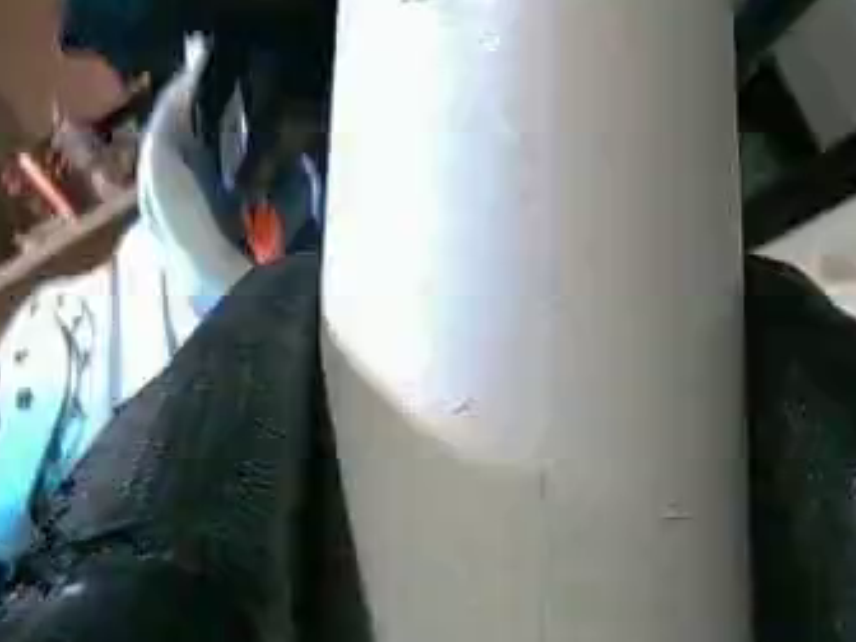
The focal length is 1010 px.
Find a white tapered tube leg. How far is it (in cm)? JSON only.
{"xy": [536, 406], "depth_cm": 7.9}
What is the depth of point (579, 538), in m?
0.08
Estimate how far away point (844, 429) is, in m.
0.07
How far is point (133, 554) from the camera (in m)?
0.06
